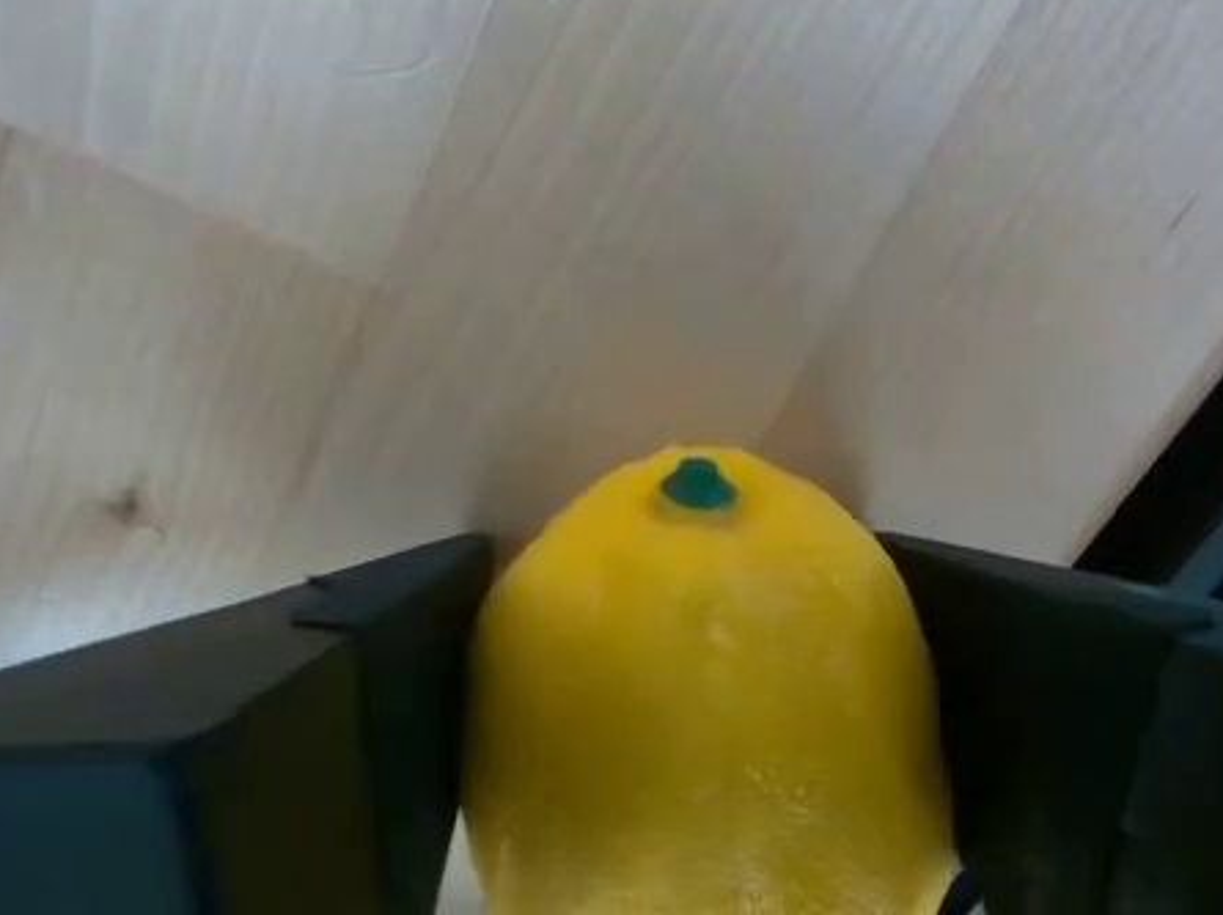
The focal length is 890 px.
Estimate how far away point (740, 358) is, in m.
0.098
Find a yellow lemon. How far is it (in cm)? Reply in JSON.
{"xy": [707, 754], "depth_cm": 7.4}
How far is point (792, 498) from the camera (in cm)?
8.7
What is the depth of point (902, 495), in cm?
10.7
